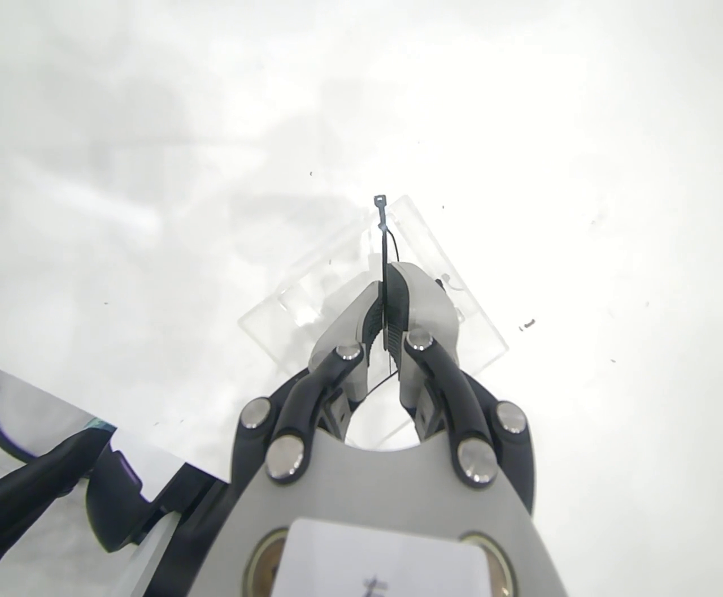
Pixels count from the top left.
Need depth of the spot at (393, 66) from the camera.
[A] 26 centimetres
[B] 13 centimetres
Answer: B
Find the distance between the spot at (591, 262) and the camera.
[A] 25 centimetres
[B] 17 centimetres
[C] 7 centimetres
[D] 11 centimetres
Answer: B
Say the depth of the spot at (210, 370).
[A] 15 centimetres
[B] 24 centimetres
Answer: A
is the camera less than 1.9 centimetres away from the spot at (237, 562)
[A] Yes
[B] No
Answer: B
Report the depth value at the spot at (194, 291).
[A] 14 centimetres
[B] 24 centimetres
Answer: A
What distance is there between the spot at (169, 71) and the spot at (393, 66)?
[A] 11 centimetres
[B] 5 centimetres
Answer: A
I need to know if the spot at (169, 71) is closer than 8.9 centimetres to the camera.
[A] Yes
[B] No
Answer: B
